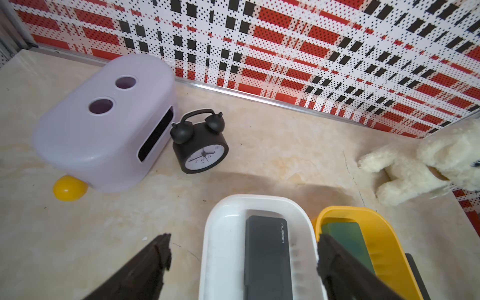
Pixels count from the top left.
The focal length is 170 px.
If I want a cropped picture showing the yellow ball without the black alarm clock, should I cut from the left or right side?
Right.
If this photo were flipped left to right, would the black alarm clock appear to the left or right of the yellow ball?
Left.
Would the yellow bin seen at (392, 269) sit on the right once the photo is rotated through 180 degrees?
No.
